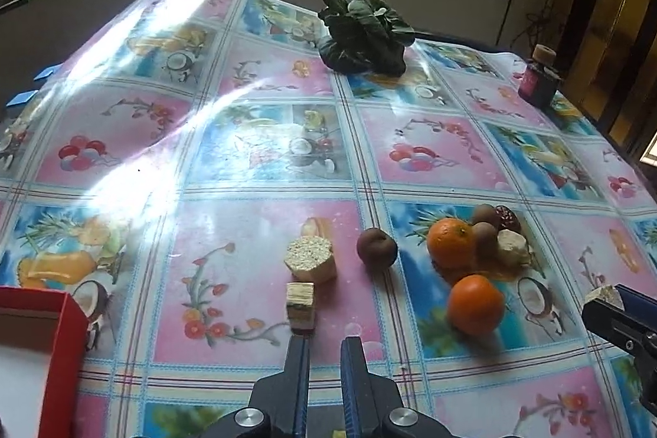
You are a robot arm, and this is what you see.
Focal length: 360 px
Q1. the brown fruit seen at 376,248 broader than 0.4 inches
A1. yes

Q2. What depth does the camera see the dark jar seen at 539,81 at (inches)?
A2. 16.2

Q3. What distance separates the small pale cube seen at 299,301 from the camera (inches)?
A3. 7.1

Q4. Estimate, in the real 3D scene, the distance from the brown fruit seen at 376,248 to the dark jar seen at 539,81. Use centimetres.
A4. 43.1

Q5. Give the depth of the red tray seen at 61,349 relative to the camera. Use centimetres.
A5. 14.3

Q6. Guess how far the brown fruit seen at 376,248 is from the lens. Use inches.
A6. 8.4

